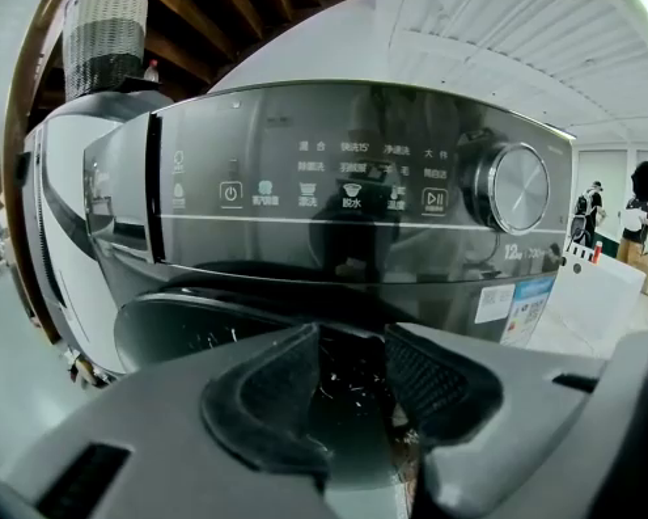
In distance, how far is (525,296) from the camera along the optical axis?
0.417 feet

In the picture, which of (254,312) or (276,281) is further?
(276,281)

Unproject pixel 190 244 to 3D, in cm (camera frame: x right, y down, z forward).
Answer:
(-11.3, -1.0, 15.4)

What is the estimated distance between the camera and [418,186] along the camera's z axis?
0.380ft

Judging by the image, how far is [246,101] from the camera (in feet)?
0.366

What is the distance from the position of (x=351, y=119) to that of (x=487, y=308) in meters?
0.185

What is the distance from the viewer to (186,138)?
12.5 cm

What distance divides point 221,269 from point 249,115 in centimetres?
11.9

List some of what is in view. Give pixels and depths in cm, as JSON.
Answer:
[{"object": "washing machine", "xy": [329, 180], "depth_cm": 12.3}, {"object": "control panel", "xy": [355, 193], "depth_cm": 12.3}]

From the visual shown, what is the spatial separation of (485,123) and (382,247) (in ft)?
0.399

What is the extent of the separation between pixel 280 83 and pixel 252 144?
0.159 ft

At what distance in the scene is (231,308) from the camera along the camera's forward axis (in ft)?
0.430

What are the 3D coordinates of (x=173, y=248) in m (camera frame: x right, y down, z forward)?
(-0.135, -0.006, 0.159)

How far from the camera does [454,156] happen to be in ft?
0.346

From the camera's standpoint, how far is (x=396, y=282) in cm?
13.9

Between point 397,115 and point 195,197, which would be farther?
point 195,197

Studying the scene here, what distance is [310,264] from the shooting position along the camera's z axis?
0.471ft
